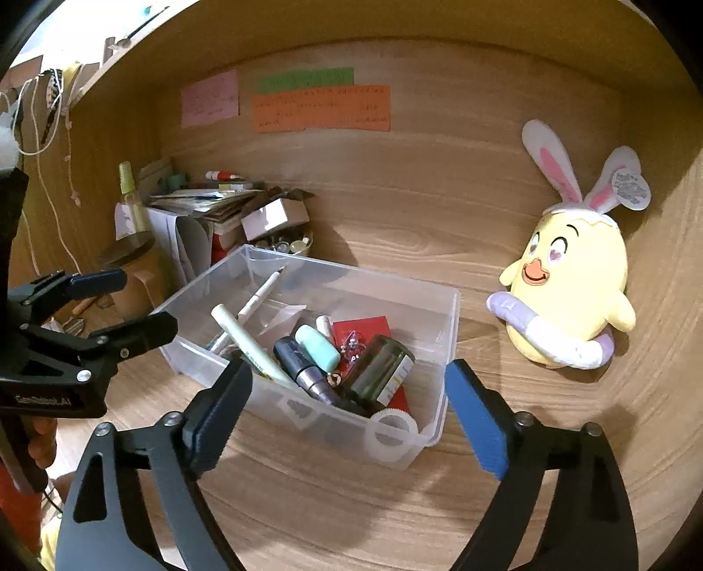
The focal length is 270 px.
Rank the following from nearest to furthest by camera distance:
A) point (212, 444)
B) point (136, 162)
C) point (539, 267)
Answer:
1. point (212, 444)
2. point (539, 267)
3. point (136, 162)

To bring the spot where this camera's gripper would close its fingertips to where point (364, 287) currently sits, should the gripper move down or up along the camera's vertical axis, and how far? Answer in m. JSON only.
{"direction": "up", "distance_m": 0.041}

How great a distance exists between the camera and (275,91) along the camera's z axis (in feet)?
1.008

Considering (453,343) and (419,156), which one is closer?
(453,343)

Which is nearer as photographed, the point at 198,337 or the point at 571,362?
the point at 571,362

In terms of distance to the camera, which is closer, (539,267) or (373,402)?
(373,402)

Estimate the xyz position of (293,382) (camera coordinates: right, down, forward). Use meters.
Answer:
(-0.047, 0.080, 0.228)

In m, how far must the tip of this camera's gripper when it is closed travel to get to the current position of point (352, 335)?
0.127

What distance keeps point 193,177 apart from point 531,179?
0.561 meters

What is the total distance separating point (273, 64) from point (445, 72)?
0.242 metres

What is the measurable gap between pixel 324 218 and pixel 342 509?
14.50 inches

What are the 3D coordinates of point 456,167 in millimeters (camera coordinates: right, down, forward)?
(139, -158, 297)

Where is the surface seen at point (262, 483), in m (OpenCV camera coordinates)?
(-0.066, 0.148, 0.164)

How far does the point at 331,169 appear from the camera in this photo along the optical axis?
355mm

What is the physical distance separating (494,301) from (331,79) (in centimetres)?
34.5

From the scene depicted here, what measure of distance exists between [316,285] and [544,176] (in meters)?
0.322

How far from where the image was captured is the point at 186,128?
0.375 metres

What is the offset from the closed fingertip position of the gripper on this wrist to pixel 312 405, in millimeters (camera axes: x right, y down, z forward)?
(-22, 31, 22)

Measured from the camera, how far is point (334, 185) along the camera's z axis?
36.7 cm

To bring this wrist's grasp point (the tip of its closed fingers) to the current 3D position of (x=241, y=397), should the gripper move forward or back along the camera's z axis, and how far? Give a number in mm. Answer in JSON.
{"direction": "back", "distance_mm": 35}

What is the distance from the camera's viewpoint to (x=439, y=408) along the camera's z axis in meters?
0.147

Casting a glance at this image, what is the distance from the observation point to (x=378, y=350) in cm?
21.0

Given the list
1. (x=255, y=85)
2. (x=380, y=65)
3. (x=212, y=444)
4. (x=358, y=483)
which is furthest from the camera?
(x=255, y=85)

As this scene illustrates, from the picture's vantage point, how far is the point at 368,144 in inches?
12.57

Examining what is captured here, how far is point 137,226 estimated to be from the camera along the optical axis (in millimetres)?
293

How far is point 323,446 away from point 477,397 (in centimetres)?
15.9

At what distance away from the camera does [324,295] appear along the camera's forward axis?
31.2cm
